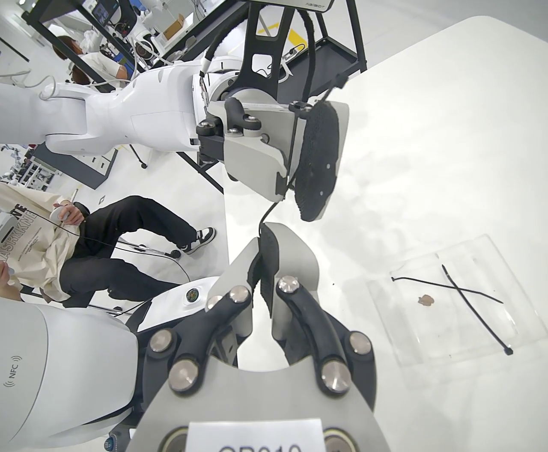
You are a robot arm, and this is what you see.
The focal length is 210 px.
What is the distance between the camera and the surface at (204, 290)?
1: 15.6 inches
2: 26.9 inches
2

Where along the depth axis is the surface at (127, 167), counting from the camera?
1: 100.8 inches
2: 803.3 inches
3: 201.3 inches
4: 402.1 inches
1

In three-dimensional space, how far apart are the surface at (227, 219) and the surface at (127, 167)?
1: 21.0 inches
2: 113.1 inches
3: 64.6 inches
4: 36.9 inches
2

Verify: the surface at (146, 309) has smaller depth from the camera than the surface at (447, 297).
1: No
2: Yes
1

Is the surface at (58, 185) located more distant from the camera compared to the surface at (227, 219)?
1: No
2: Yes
2

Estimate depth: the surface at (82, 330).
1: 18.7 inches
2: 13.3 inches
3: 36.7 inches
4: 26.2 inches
2

